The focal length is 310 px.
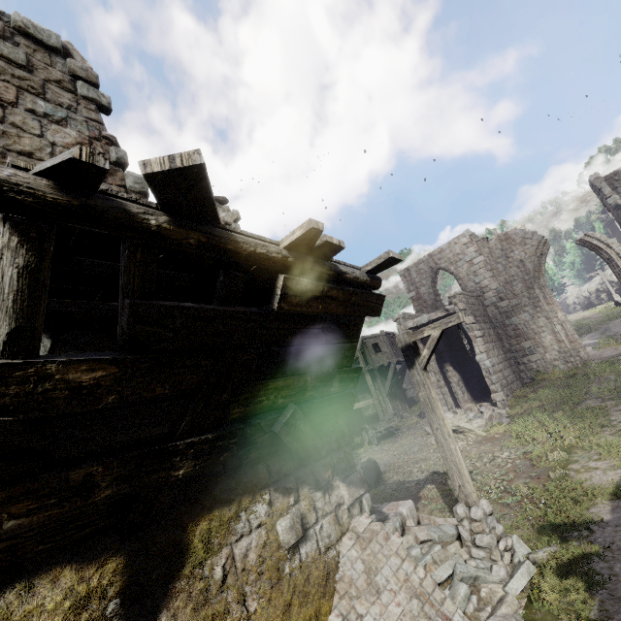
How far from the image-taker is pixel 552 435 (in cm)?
1061

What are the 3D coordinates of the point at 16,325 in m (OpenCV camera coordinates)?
(-2.12, 0.11, 2.24)

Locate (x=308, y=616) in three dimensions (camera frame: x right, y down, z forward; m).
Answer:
(-0.03, 4.16, 4.22)

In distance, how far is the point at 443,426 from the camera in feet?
20.9

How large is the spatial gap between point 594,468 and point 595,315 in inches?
1453

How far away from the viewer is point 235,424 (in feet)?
13.2

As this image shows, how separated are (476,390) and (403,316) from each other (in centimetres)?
783

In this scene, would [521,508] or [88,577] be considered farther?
[521,508]

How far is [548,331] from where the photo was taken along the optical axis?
19.0 m

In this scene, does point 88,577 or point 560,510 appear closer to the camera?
point 88,577

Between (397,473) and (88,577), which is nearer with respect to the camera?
(88,577)

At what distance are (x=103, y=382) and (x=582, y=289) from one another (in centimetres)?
7203

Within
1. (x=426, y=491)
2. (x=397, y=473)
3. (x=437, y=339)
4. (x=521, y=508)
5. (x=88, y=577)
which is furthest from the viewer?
(x=397, y=473)

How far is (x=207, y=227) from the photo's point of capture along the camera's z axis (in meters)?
3.07

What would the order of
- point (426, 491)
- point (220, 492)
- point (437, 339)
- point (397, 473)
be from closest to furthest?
1. point (220, 492)
2. point (437, 339)
3. point (426, 491)
4. point (397, 473)

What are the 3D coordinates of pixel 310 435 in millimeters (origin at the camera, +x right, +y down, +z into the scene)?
(8, 2089, 5203)

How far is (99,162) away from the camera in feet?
7.09

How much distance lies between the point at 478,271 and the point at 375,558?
20.5 meters

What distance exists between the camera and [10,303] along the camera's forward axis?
7.20 ft

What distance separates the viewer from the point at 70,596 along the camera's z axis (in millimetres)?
2766

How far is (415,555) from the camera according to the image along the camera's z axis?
6074 mm

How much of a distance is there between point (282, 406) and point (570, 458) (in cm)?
917

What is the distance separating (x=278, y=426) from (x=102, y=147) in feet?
17.2
